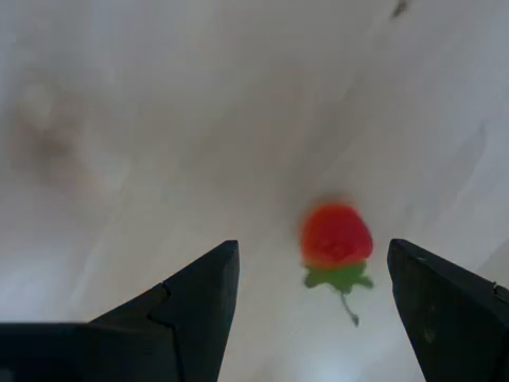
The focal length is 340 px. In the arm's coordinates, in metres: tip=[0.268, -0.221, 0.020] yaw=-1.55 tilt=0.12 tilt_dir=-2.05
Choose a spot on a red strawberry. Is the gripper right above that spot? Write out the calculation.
Red strawberry: at (335, 236)
Where the gripper would land: (293, 218)
Error right in the picture ≈ 0.016 m
Error up in the picture ≈ -0.006 m
Picture right, in the arm's axes = (cos(yaw), sin(yaw)) = (cos(-1.55), sin(-1.55)) = (0.021, -1.000)
Picture up, in the arm's axes = (-sin(yaw), cos(yaw)) = (1.000, 0.021)
Move = error right * picture right + error up * picture up = 0.016 * (0.021, -1.000) + (-0.006) * (1.000, 0.021) = (-0.006, -0.016) m
Target = tip + move = (0.268, -0.221) + (-0.006, -0.016) = (0.262, -0.237) m
Length of the move = sqrt((-0.006)^2 + (-0.016)^2) = 0.017 m
Lined up (within 0.02 m)? 0.017 < 0.02, so yes
